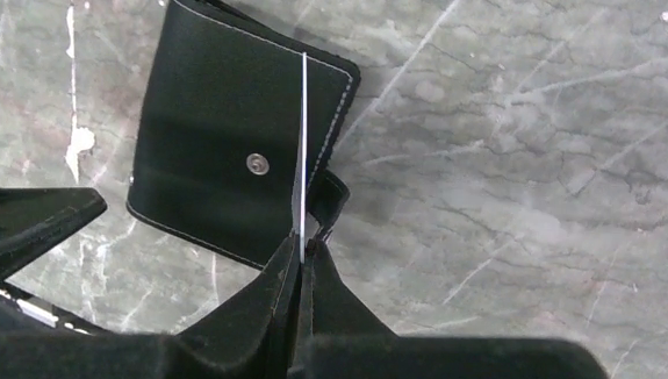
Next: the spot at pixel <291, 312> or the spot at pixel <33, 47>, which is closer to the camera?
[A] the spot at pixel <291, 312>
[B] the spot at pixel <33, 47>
[A] the spot at pixel <291, 312>
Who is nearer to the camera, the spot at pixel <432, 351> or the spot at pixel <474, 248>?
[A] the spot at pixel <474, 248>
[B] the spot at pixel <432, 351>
[B] the spot at pixel <432, 351>
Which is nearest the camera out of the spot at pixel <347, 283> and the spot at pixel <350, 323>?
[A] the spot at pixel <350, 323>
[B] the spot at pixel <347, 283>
[A] the spot at pixel <350, 323>
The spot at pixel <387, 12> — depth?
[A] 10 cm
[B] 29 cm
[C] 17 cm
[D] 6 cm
[C] 17 cm
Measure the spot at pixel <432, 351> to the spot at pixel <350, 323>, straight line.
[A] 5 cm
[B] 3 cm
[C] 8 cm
[A] 5 cm
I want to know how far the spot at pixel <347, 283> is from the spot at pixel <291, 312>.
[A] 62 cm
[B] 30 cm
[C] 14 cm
[C] 14 cm
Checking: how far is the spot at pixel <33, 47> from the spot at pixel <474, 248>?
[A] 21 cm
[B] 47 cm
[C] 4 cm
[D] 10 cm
[A] 21 cm
